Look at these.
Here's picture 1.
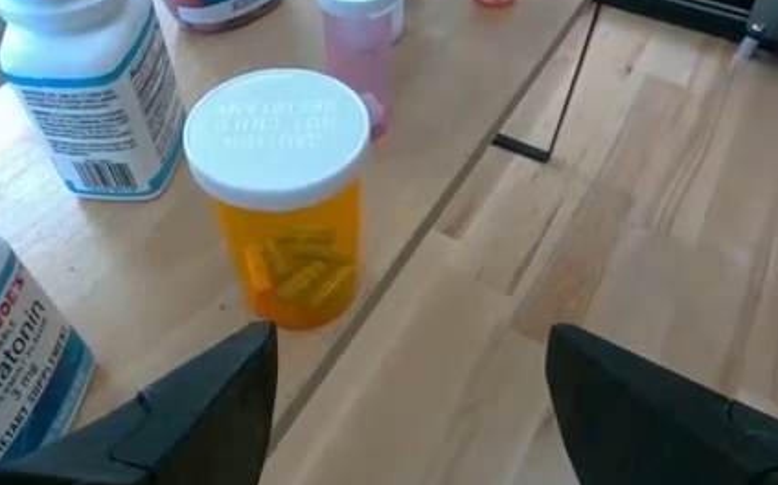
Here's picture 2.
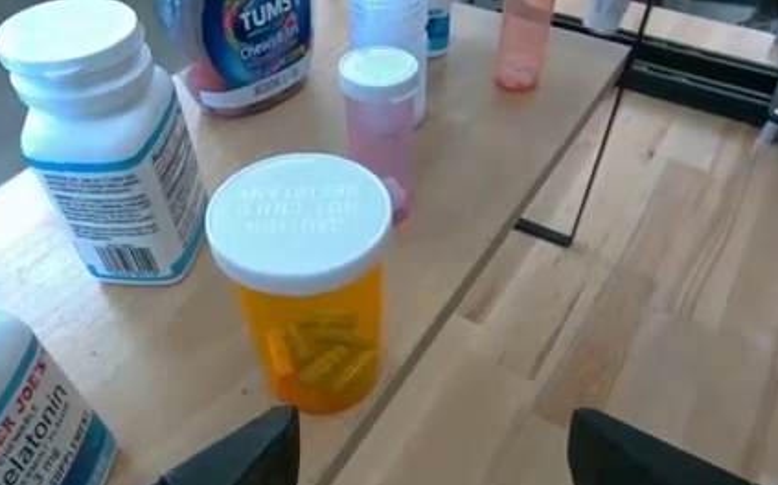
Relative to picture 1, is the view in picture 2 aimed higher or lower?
higher
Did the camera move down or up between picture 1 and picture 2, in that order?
up
